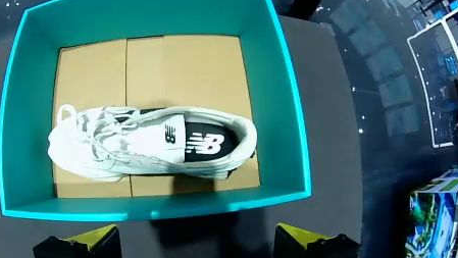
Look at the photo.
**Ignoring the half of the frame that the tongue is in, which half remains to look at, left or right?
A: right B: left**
A: right

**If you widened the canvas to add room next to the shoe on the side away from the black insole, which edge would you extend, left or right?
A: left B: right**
A: left

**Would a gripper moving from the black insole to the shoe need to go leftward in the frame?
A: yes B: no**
A: yes

